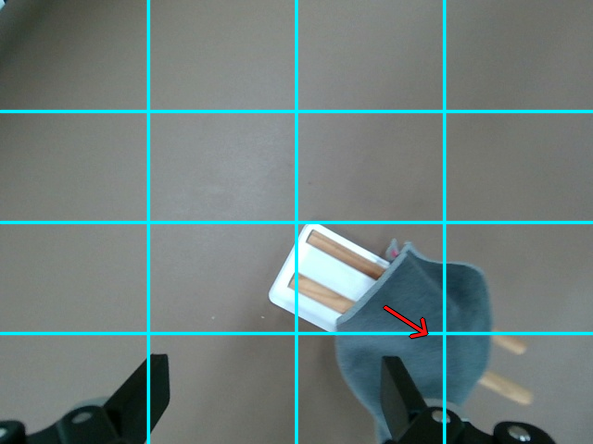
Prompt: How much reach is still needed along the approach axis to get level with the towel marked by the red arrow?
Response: 12.3 cm.

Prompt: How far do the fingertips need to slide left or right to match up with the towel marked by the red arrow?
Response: Right 11.2 cm.

